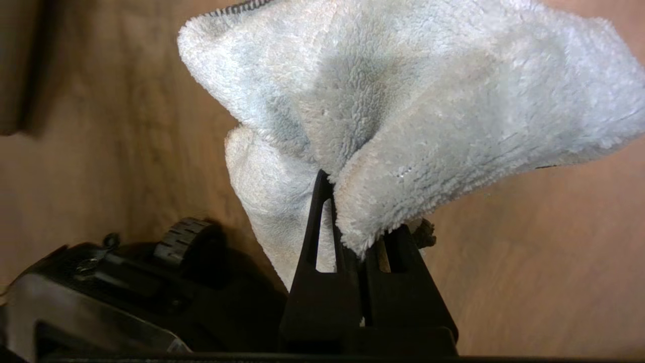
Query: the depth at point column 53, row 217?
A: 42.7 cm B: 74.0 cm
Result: B
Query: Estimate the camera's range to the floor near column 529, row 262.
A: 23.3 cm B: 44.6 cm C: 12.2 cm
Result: B
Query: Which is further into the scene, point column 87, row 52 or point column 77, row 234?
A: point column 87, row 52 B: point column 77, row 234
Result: B
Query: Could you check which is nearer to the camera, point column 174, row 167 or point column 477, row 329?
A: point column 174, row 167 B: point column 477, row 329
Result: B
